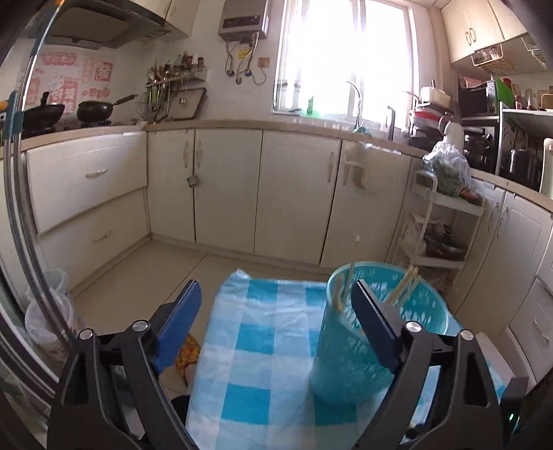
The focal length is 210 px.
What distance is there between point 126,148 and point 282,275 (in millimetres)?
1106

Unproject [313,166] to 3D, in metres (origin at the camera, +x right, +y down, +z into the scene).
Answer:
(0.178, -0.273, 0.953)

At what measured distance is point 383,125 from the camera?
4.274 ft

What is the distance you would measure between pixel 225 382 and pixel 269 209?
0.904 metres

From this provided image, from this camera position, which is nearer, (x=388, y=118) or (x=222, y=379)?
(x=222, y=379)

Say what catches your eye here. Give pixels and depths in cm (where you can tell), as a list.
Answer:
- basket [349,353]: 14.4 cm
- plastic bag [48,312]
- white shelf trolley [446,225]: 80.2 cm

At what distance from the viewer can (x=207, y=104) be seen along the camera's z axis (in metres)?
1.396

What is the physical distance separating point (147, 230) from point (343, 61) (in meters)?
1.882

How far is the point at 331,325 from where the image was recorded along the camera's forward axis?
16.0cm

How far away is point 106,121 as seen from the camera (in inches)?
34.33

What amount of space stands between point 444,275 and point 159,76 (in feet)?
7.768

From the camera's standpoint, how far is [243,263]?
1206mm

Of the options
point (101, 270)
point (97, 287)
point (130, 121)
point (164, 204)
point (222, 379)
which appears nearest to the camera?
point (222, 379)

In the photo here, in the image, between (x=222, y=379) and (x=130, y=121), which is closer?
(x=222, y=379)

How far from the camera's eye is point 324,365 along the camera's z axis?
0.582 feet

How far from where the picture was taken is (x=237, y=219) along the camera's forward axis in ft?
3.691

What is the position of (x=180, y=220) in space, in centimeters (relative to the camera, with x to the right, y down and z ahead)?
(-56.8, -2.8, 119.4)

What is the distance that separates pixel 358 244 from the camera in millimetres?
1049
